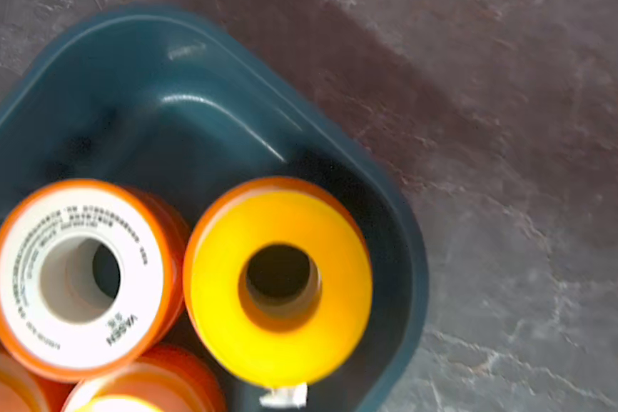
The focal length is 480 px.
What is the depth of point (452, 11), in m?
0.232
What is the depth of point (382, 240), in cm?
17.5
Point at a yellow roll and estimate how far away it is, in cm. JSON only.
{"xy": [284, 343], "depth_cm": 15.4}
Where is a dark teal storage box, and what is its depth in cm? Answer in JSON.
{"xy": [146, 105], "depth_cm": 23.0}
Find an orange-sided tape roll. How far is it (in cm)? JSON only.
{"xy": [75, 331], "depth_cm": 18.0}
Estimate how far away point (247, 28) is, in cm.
23.7
